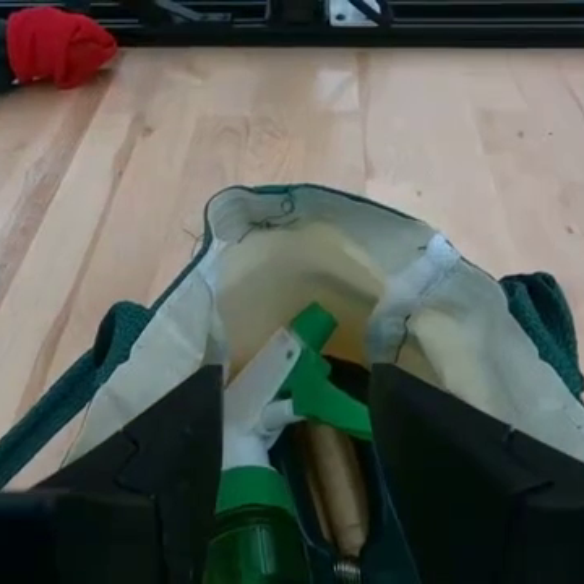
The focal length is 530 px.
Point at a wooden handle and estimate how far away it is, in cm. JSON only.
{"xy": [331, 471], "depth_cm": 18.8}
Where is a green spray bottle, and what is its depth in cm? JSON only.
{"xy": [258, 485], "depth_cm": 16.7}
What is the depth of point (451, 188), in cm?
38.3
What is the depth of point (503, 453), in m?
0.07
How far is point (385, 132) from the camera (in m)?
0.43
